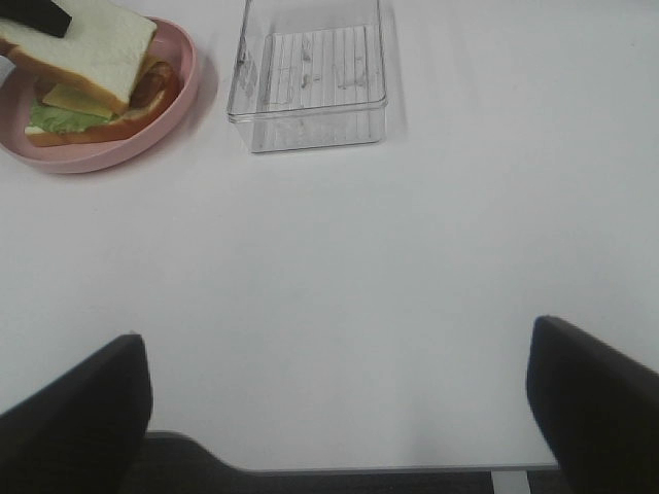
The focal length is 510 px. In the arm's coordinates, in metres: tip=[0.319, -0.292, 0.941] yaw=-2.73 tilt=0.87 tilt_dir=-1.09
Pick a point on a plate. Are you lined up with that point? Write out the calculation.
Plate: pixel (109, 155)
Going straight down, the gripper lands at: (349, 452)
Gap right in the picture ≈ -0.199 m
Gap up in the picture ≈ 0.240 m
Picture right, in the arm's axes = (cos(yaw), sin(yaw)) = (cos(-2.73), sin(-2.73)) = (-0.916, -0.400)
Picture up, in the arm's axes = (-sin(yaw), cos(yaw)) = (0.400, -0.916)
Move = gap right × picture right + gap up × picture up = -0.199 × (-0.916, -0.400) + 0.240 × (0.400, -0.916) = (0.278, -0.140) m
Goal = tip + move = (0.319, -0.292) + (0.278, -0.140) = (0.597, -0.432) m
Length of the move = √(0.278² + (-0.140)²) = 0.311 m
Lined up (within 0.02 m)? 0.311 ≥ 0.02, so no
